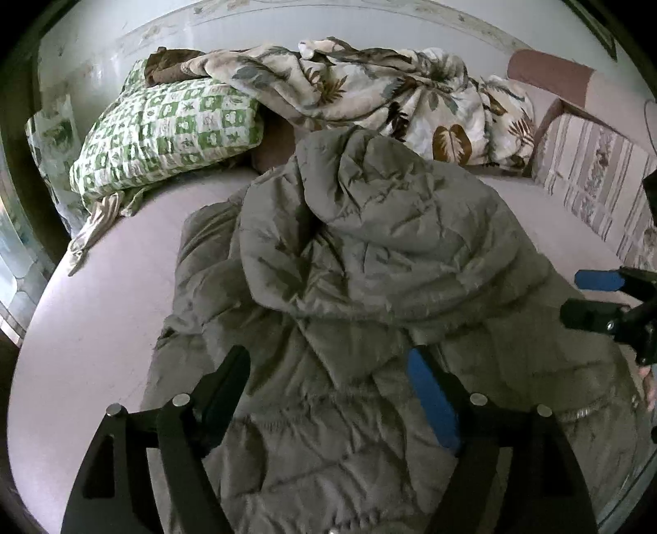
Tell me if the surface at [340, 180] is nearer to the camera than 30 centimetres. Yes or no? Yes
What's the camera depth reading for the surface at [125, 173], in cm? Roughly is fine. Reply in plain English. I'd say 37 centimetres.
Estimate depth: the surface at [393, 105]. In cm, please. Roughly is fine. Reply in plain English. Estimated at 46 centimetres.
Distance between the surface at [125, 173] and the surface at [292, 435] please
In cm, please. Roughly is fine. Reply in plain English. Straight line: 57 centimetres.
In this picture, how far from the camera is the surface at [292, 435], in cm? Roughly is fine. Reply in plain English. 15 centimetres from the camera.
